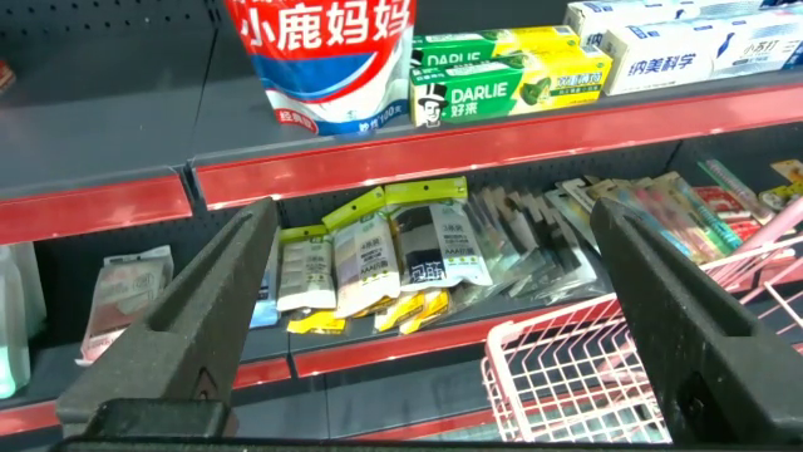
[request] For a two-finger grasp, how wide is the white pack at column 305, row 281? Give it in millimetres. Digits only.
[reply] 82
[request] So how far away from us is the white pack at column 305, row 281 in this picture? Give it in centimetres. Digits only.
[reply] 67.7
